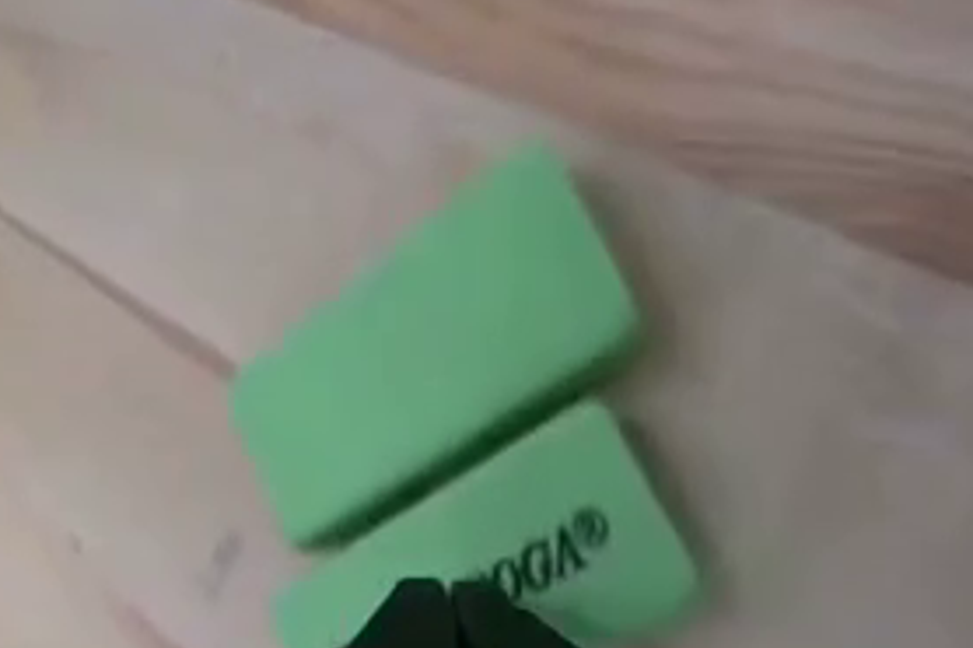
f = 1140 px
Q: Does the green eraser at pixel [474, 327] surpass 10 mm in width? True or false?
A: true
